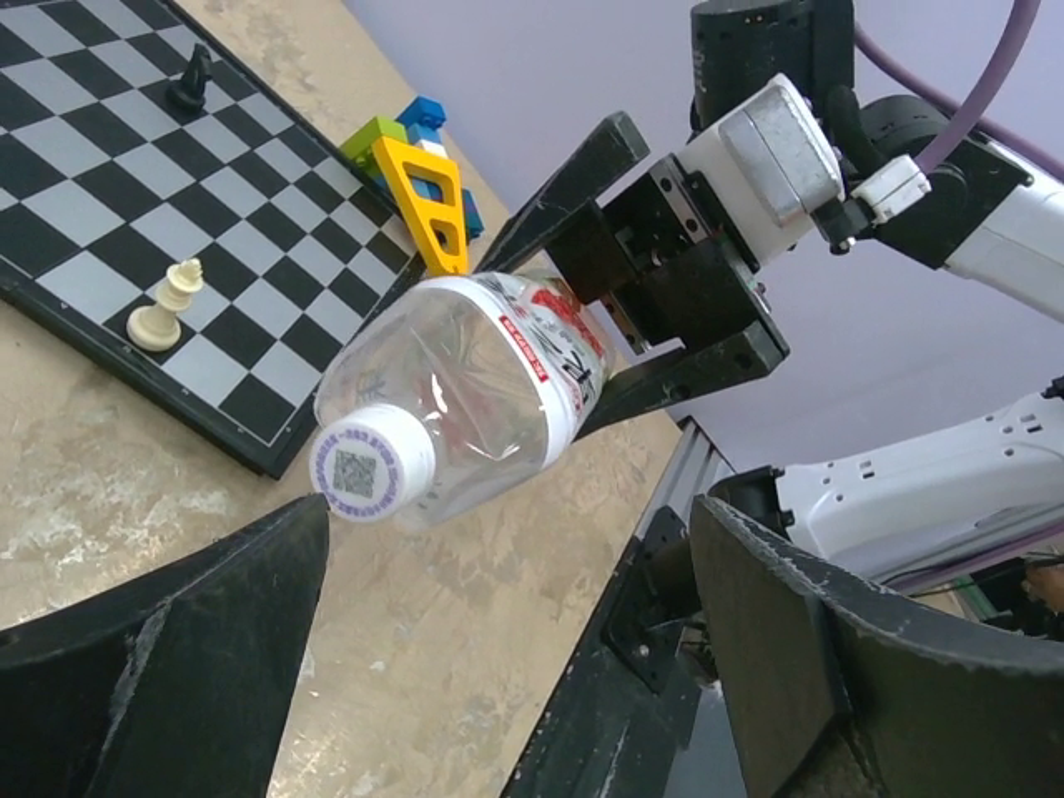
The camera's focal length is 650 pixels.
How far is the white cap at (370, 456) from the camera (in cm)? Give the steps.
Physical size ≈ 2.7 cm
Edges: (348, 416), (398, 508)
Size in the image = √((398 - 348)² + (508 - 416)²) = 105 px
Depth = focal length · physical size / size in the image = 650 · 2.7 / 105 = 16.7 cm
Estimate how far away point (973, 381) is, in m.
0.699
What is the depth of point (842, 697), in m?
0.075
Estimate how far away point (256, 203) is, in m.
0.465
